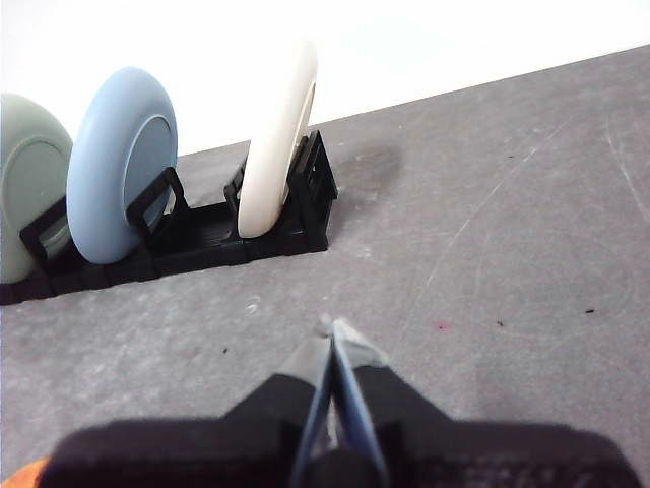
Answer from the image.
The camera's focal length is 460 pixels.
the light blue plate at pixel (127,139) from gripper fingertips: 34.1 centimeters
